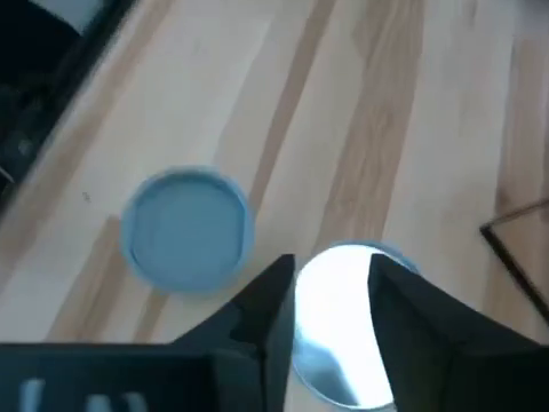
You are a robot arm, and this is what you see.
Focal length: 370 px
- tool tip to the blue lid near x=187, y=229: 4.1 inches
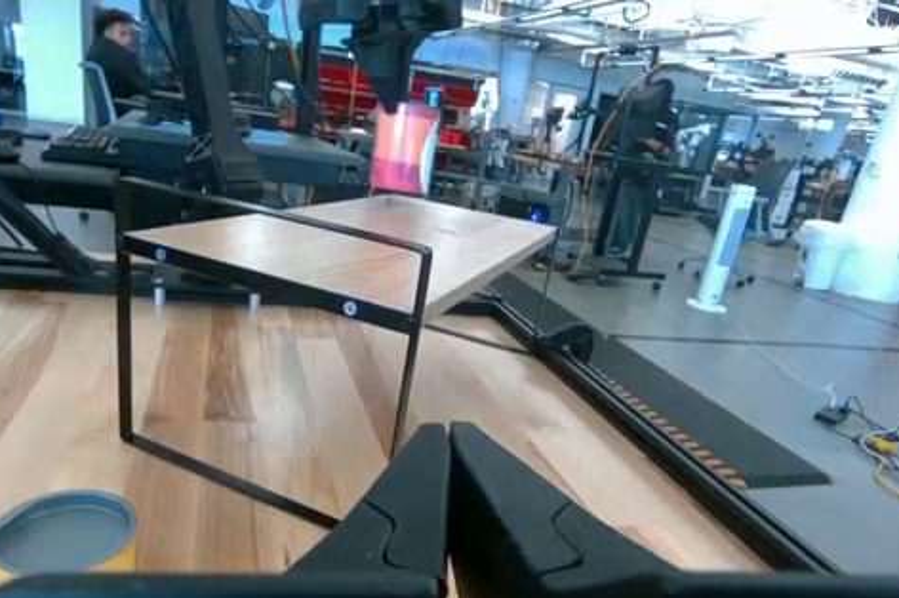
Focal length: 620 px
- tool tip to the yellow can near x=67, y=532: 10.5 inches
